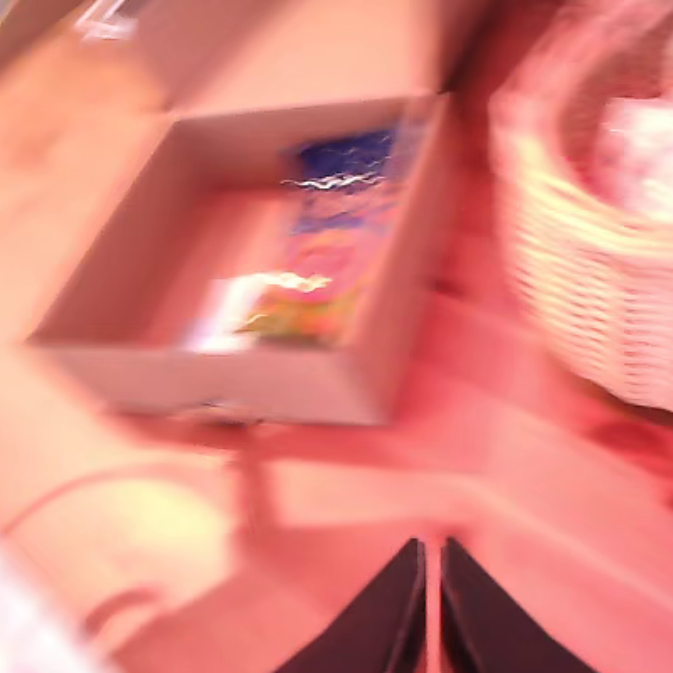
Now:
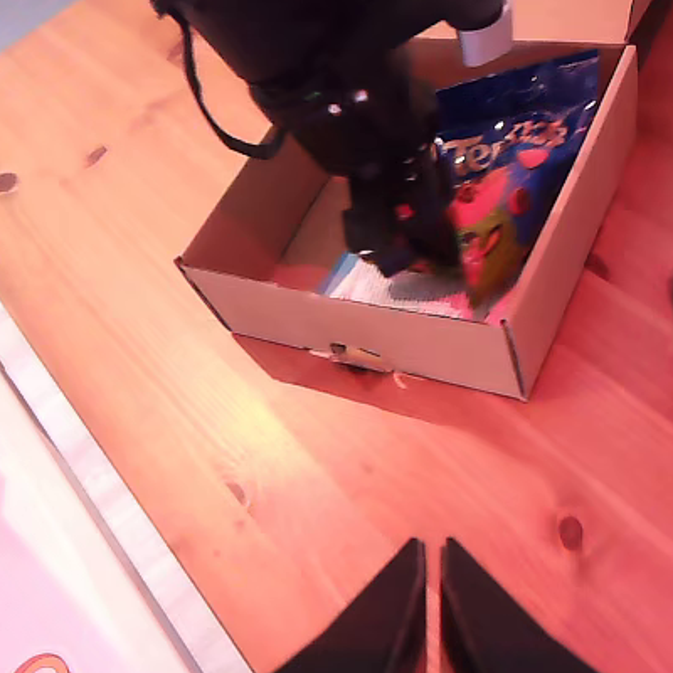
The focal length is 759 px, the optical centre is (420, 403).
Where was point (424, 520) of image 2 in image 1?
[318, 559]
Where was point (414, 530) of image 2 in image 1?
[311, 571]
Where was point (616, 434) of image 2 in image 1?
[488, 440]
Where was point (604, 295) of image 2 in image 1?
[460, 313]
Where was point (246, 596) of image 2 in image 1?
[137, 672]
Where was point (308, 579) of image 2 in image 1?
[201, 641]
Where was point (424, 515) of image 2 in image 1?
[317, 554]
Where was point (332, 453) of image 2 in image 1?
[213, 510]
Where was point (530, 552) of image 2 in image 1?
hidden
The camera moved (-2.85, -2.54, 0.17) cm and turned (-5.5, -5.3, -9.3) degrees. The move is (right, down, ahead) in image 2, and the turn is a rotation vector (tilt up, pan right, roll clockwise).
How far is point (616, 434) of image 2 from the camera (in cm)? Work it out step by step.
Match in image 1: (488, 440)
Lens distortion: small
With the camera's turn undone = (488, 440) rotated by (5.5, 5.3, 9.3) degrees = (558, 384)
Parallax in x = 558 − 616 = -58 px
Pixels from centre = 558 − 420 = 138 px
Depth = (focal length × move right − pixels from centre × move ahead) ÷ parallax = (759 × (-2.85) − 138 × 0.17) ÷ (-58) = (-2163.15 − 23.46) ÷ (-58) = -2186.61 ÷ (-58) = 37.7 cm
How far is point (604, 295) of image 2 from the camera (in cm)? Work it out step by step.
Match in image 1: (460, 313)
Lens distortion: small
With the camera's turn undone = (460, 313) rotated by (5.5, 5.3, 9.3) degrees = (552, 251)
Parallax in x = 552 − 604 = -52 px
Pixels from centre = 552 − 420 = 132 px
Depth = (focal length × move right − pixels from centre × move ahead) ÷ parallax = (759 × (-2.85) − 132 × 0.17) ÷ (-52) = (-2163.15 − 22.44) ÷ (-52) = -2185.59 ÷ (-52) = 42.0 cm
